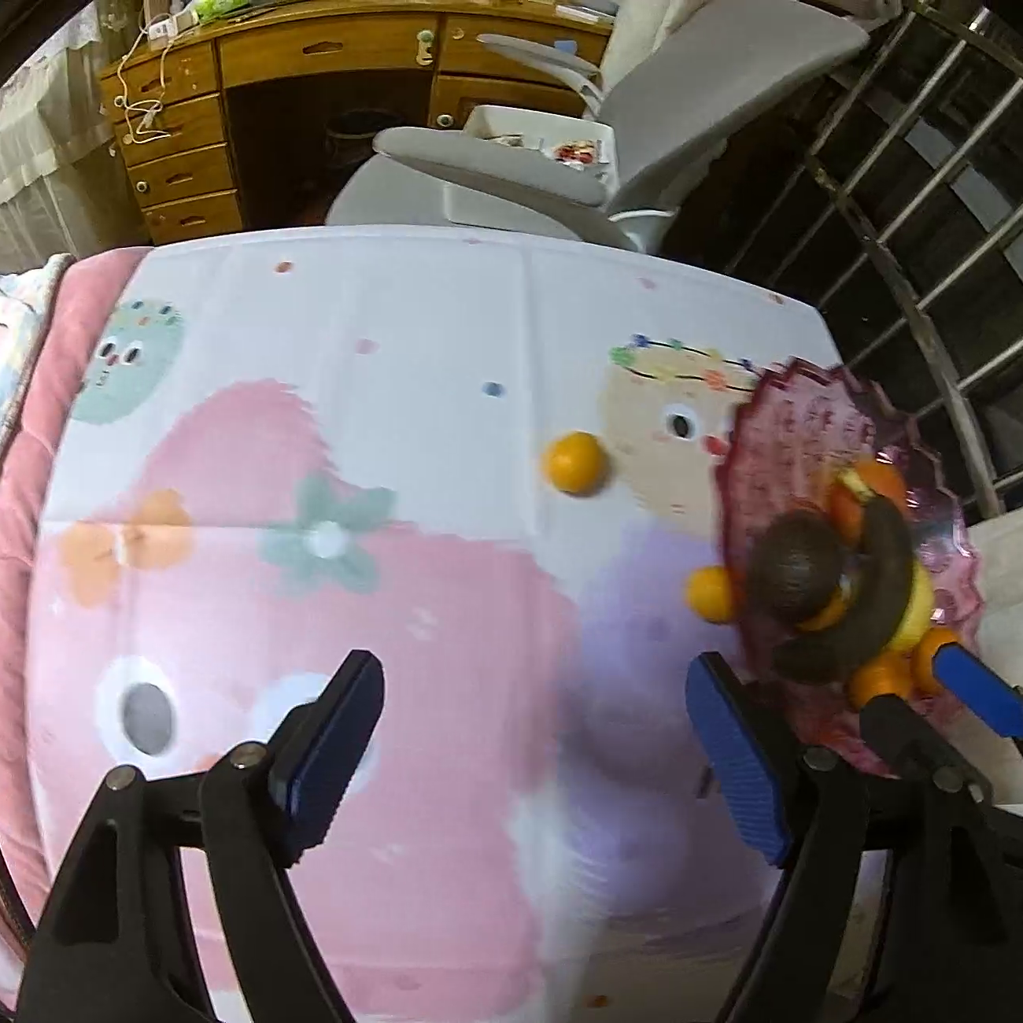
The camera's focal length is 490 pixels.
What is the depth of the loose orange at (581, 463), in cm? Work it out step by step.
Real span: about 3.8 cm
Endpoints: (548, 482), (606, 450)
Span in the image = sqrt((606 - 548)^2 + (482 - 450)^2) = 66 px
Depth = focal length * real span / span in the image = 490 * 3.8 / 66 = 28.2 cm
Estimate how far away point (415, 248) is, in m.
0.322
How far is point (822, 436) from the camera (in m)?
0.303
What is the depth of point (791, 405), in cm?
27.9
